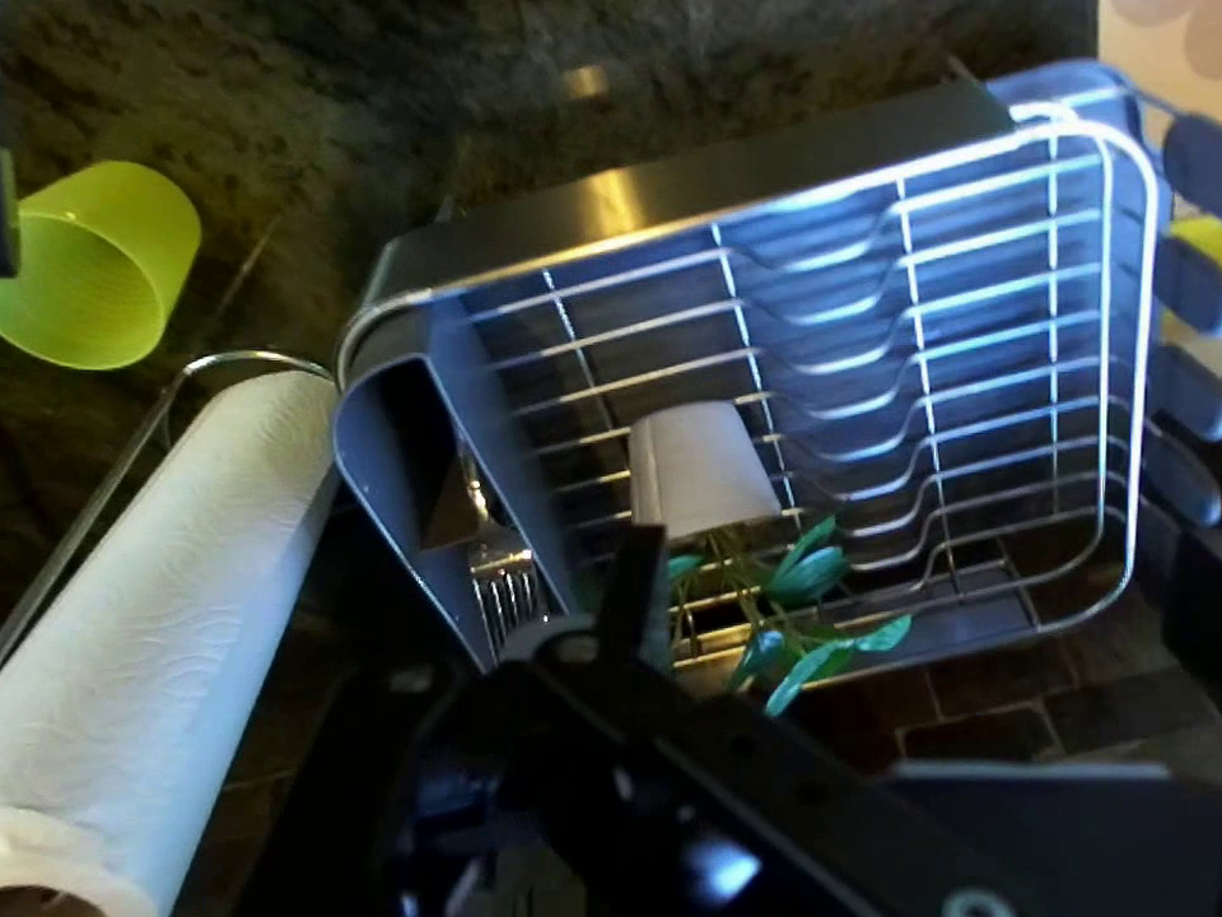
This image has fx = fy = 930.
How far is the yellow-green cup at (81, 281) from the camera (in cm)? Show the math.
Actual size: about 9.9 cm
Endpoints: (29, 352), (161, 176)
Size in pixels = sqrt((161 - 29)^2 + (352 - 176)^2) = 220 px
Distance = focal length * actual size / size in pixels = 930 * 9.9 / 220 = 41.9 cm
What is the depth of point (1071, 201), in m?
0.46
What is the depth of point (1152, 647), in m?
0.65
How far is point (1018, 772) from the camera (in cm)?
9.7
